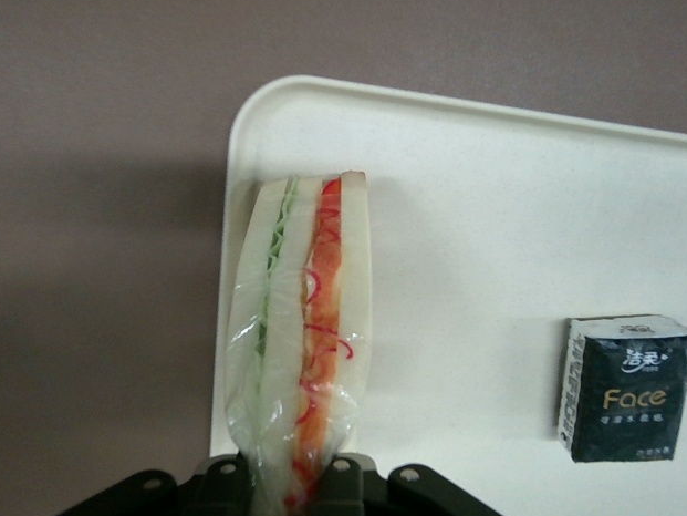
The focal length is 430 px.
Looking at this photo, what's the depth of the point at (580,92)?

~20.2 centimeters.

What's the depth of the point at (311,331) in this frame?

~14.0 centimeters.

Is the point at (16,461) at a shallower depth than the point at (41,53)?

No.

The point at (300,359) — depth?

~13.6 centimeters.

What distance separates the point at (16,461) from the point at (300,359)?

~23.4 centimeters.

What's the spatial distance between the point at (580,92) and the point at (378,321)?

~15.0 centimeters.

